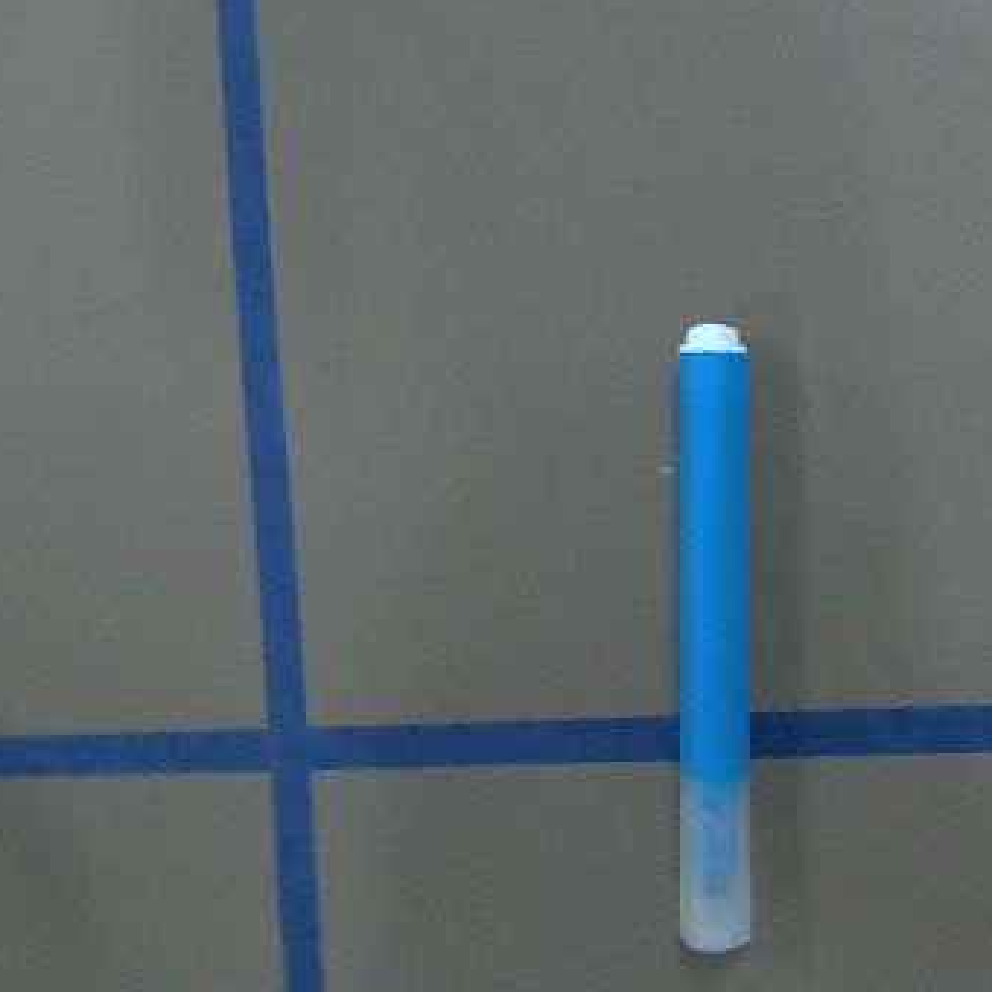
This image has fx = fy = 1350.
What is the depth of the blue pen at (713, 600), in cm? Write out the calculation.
Physical size ~ 13.4 cm
Edge pixels: (713, 325), (713, 952)
Size in the image = 952 - 325 = 627 px
Distance = focal length * physical size / size in the image = 1350 * 13.4 / 627 = 28.9 cm
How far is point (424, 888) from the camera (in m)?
0.310
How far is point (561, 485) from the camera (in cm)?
31.1
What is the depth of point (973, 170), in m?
0.299
